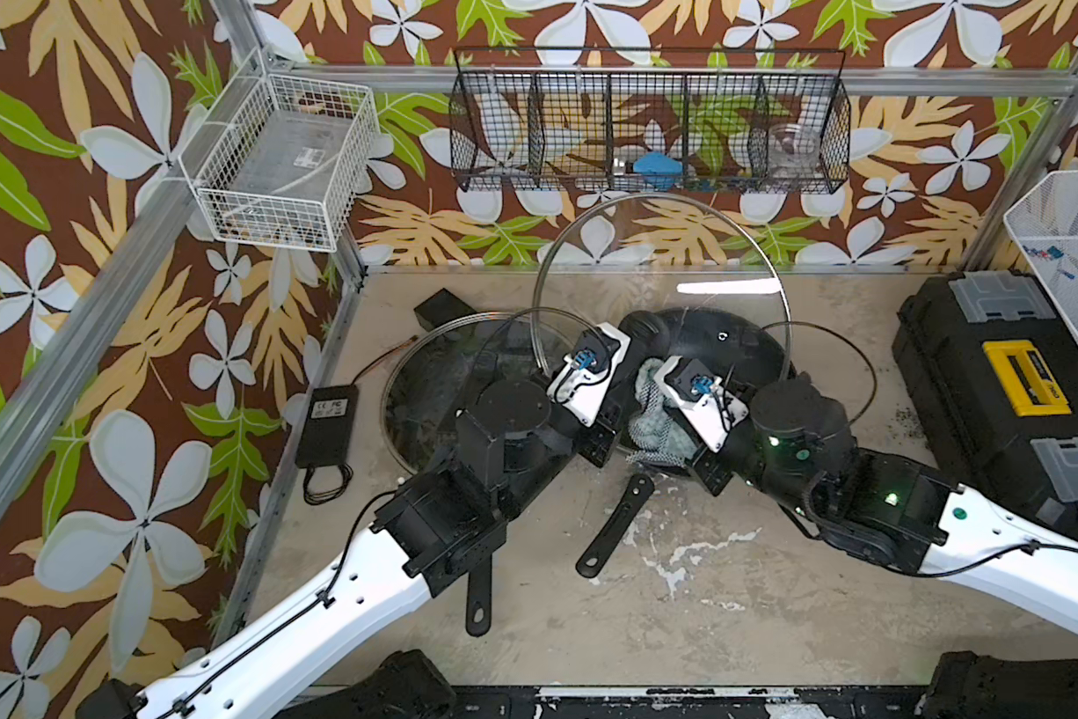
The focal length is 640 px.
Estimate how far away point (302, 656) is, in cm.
43.3
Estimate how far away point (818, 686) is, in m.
0.786
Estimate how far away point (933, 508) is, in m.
0.493
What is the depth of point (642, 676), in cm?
79.9
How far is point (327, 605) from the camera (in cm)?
45.5
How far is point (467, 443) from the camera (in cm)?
48.7
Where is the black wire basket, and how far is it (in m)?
(614, 121), 0.990 m
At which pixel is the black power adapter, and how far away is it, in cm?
(326, 440), 99.8 cm
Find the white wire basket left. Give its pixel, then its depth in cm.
(285, 161), 87.4 cm
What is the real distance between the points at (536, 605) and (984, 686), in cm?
51.8
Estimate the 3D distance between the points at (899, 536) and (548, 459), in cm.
29.1
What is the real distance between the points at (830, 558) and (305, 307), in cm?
93.5
